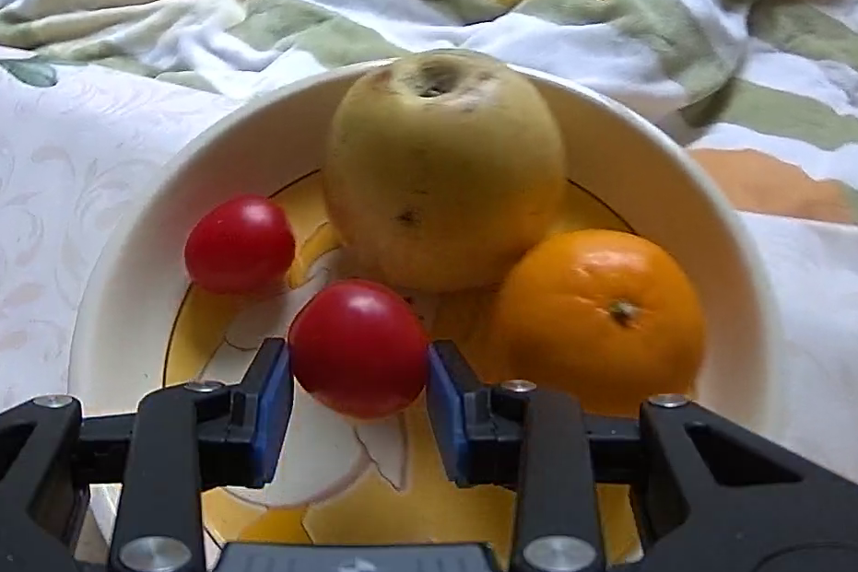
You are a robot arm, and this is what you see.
Measure the width of the tomato seen at (357, 344) from the image.
A: 0.029 meters
B: 0.046 meters
A
Estimate the real-world distance between the orange fruit seen at (598, 315) and the tomato seen at (357, 344).
A: 0.023 meters
B: 0.058 meters
C: 0.092 meters
D: 0.036 meters
B
How far into the scene is the tomato seen at (357, 344), counting from the camera?
A: 0.132 meters
B: 0.094 meters
A
